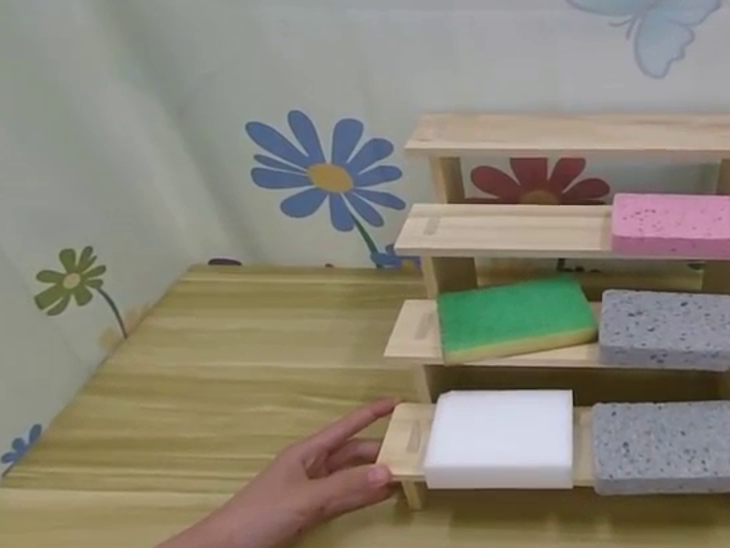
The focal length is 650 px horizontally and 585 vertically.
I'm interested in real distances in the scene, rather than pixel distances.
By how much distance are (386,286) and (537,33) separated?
369 mm

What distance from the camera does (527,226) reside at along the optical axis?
0.506m

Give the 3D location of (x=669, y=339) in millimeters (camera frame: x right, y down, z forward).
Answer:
(206, 54, 424)

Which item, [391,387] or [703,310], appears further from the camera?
[391,387]

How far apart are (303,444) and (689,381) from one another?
333 mm

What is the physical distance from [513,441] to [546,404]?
0.119 feet

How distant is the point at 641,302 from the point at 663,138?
14.8cm

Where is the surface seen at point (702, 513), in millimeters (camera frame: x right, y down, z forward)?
(245, 201, 456)

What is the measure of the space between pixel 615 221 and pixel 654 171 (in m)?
0.150

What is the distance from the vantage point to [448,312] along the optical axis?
0.504 m

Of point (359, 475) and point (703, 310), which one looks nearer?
point (703, 310)

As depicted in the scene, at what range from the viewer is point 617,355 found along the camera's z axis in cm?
44.0

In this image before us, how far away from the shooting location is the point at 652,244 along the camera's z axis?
445 millimetres

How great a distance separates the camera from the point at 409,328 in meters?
0.527

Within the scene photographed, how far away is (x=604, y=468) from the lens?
1.395 feet

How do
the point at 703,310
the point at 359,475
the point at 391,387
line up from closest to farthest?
the point at 703,310 < the point at 359,475 < the point at 391,387

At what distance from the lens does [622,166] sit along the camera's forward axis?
1.903 feet

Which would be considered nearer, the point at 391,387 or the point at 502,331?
the point at 502,331

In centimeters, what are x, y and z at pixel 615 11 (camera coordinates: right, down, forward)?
(18.8, -22.9, 46.9)

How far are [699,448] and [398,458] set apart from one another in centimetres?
21.5

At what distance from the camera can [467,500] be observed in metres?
0.513

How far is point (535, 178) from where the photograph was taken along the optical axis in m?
0.614

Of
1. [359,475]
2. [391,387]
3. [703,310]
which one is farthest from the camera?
[391,387]
